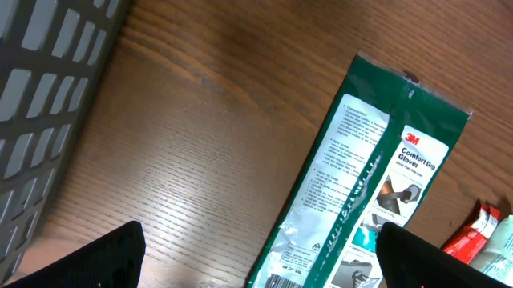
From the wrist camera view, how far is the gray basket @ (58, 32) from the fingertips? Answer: roughly 5.7 inches
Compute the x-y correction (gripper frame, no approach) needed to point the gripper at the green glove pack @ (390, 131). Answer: 5.1 inches to the right, 1.1 inches down
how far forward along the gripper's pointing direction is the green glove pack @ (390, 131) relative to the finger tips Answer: roughly 6.4 inches
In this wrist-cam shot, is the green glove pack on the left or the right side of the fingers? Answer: right
